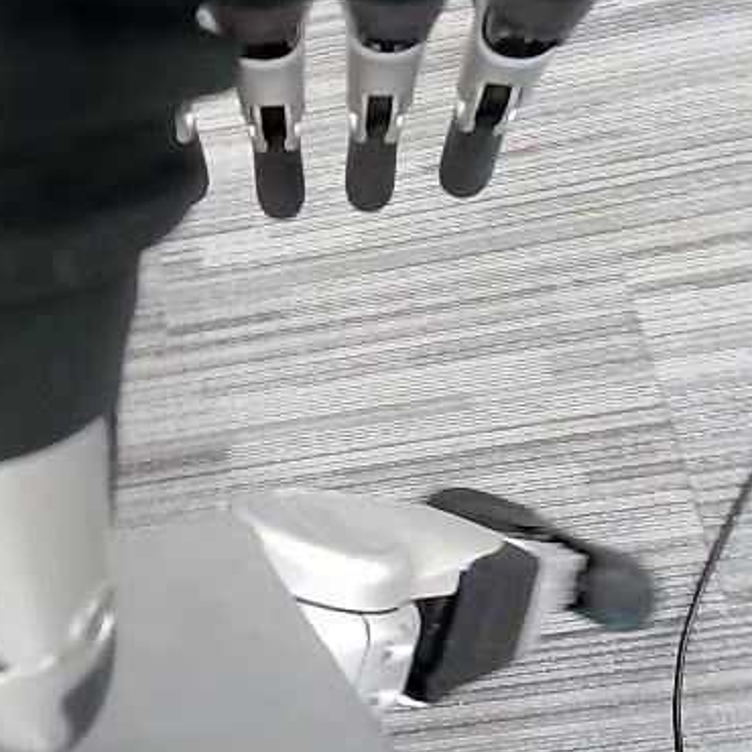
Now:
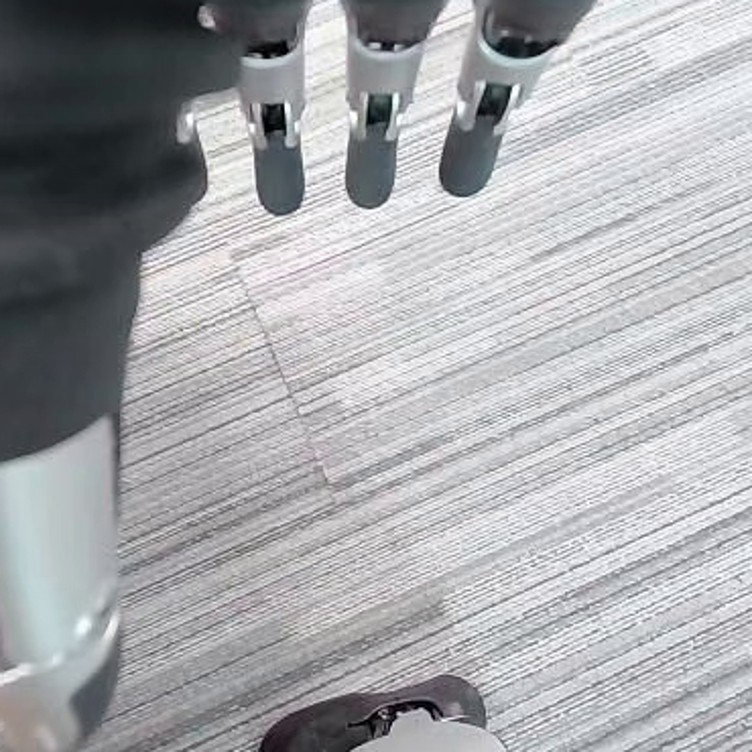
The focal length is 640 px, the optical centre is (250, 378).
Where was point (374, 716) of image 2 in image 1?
hidden
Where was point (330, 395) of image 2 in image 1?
[191, 253]
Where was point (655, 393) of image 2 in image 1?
[488, 318]
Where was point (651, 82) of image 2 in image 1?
[606, 17]
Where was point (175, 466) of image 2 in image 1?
hidden
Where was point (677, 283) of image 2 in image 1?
[551, 222]
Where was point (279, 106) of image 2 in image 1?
on the gripper
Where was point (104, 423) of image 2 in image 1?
on the gripper
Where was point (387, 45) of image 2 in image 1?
on the gripper
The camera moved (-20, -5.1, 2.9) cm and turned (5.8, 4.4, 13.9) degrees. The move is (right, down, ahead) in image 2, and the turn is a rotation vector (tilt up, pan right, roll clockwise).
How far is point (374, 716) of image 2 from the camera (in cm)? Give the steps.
Match in image 1: hidden, so can't triangulate
Depth ≈ 47.5 cm
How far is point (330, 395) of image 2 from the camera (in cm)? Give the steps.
Match in image 1: (191, 253)
Lens distortion: small
Without the rotation = (191, 253) rotated by (-5.8, -4.4, -13.9) degrees = (122, 341)
Disparity in x = 122 − 330 = -208 px
Pixels from centre = 122 − 250 = -128 px
Depth = (focal length × move right − pixels from centre × move ahead) / disparity = (640 × (-20) − (-128) × 2.9) / (-208) = (-12800 − (-371.2)) / (-208) = -12428.8 / (-208) = 59.8 cm
